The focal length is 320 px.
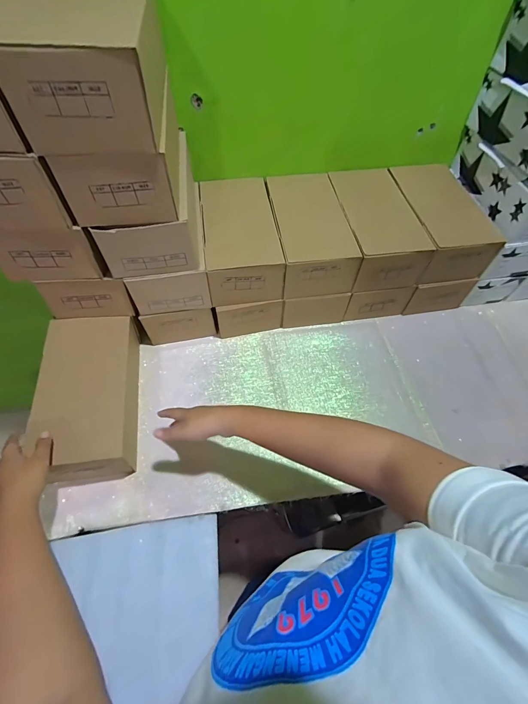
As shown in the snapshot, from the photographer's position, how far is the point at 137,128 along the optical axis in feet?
1.188

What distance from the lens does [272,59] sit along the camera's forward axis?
1.836ft

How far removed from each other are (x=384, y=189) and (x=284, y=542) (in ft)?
3.777

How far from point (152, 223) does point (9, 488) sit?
38.9 centimetres

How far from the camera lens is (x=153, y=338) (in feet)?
2.238

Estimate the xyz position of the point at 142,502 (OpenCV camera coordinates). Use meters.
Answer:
(-0.203, 0.253, 0.541)

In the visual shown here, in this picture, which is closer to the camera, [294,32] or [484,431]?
[294,32]

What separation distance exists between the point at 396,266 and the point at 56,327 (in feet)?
2.093

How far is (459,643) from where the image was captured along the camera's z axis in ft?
0.547

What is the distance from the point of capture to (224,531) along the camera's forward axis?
1.160 metres

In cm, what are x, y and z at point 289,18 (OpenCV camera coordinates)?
(4.1, -53.3, 51.6)

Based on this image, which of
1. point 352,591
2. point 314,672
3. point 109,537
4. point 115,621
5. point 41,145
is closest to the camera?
point 314,672

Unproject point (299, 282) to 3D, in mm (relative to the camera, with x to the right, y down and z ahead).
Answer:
(69, -133, 621)

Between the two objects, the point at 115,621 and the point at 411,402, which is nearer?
the point at 115,621

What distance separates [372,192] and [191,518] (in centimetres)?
71.7

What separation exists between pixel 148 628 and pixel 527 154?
95.1 cm

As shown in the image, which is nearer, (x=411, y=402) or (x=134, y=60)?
(x=134, y=60)

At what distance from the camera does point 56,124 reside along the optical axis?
34.8 centimetres

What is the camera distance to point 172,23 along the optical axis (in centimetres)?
49.2

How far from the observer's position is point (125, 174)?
0.405 m

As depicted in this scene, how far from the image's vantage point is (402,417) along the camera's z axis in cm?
63.2

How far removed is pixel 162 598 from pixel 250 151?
2.658 feet

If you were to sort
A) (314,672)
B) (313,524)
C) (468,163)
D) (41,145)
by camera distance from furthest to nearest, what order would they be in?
(313,524) → (468,163) → (41,145) → (314,672)
